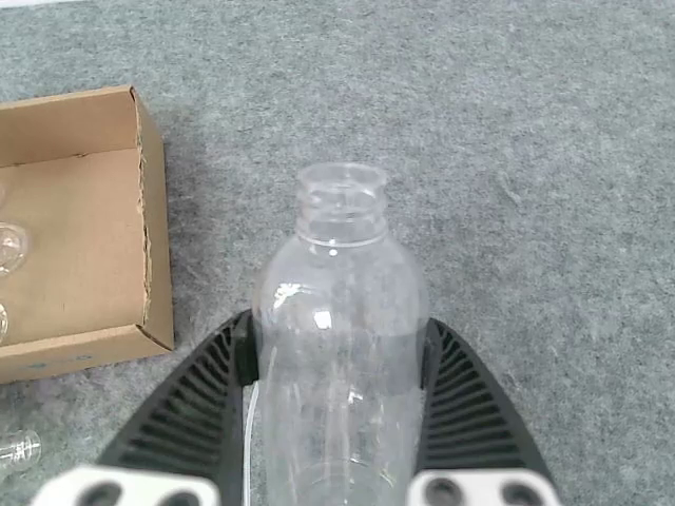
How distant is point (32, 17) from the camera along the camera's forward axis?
1.274 ft

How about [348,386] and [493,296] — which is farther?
[493,296]

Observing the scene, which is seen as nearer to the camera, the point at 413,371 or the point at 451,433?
the point at 451,433

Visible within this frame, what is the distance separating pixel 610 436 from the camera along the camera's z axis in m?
0.25

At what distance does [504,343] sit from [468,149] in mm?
129

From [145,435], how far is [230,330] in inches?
1.67

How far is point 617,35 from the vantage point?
0.36 m

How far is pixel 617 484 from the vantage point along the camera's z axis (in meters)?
0.24

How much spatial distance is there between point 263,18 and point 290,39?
32 mm

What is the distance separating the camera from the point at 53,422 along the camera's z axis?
0.868ft

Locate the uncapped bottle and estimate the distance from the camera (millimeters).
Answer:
(340,242), 130 millimeters

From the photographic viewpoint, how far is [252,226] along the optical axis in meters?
0.30

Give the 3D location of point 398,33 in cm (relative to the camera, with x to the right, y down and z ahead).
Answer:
(4.9, -16.4, 36.3)

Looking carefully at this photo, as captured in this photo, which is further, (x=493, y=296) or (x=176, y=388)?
(x=493, y=296)

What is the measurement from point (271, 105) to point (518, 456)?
0.30m

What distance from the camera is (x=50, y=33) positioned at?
38.0 cm

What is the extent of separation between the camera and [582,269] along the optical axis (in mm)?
282

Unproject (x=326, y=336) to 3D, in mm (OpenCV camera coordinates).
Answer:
(-2, 23, 125)
